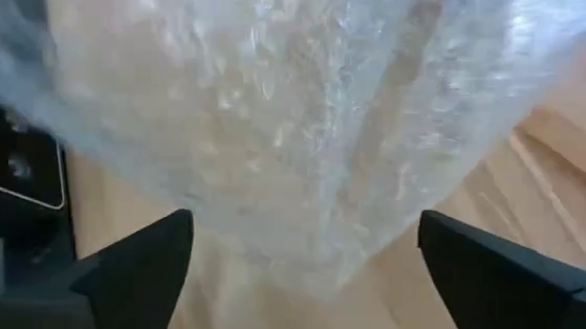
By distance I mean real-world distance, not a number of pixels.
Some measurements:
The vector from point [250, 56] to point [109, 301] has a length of 120 mm.
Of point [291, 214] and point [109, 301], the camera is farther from point [291, 214].
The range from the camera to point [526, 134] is 148 mm.
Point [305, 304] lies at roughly 114 mm from the camera.
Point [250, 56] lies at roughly 153 mm from the camera.
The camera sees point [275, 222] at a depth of 127 mm.
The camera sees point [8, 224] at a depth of 111 mm.
